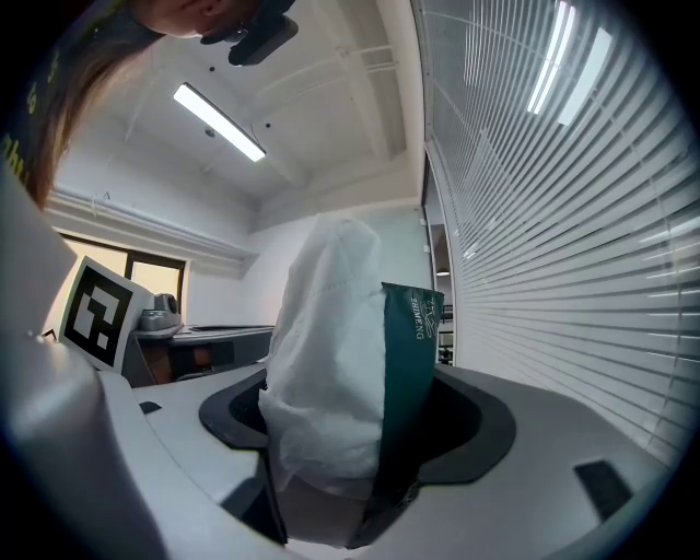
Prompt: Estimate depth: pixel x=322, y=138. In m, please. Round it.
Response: ~1.96 meters

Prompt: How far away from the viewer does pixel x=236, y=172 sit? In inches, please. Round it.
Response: ~89 inches

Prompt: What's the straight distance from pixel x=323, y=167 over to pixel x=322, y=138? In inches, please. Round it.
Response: ~24 inches

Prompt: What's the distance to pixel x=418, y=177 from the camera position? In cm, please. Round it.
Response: ~162 centimeters

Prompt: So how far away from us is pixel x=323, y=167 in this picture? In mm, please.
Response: ~2545 millimeters

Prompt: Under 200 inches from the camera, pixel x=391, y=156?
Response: Yes

